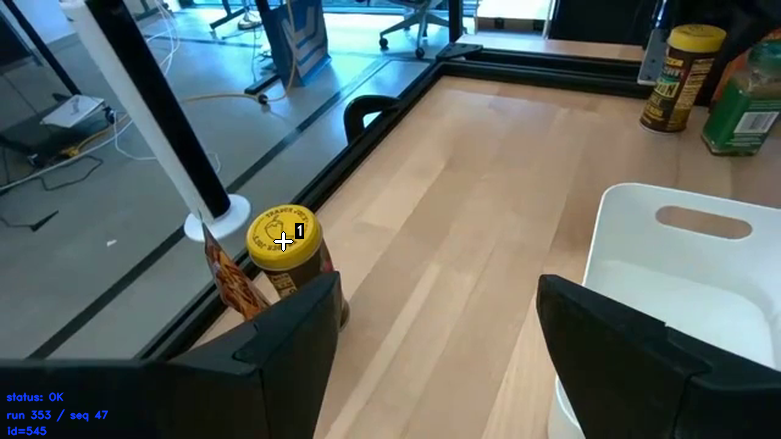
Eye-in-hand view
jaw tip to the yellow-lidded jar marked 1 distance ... 166 mm
